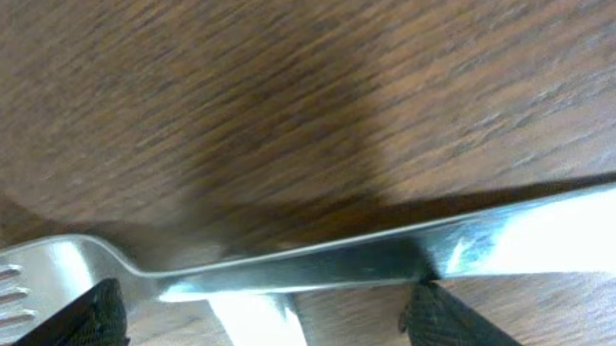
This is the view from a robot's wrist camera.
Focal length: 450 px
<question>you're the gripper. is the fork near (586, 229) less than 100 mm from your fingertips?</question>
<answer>yes</answer>
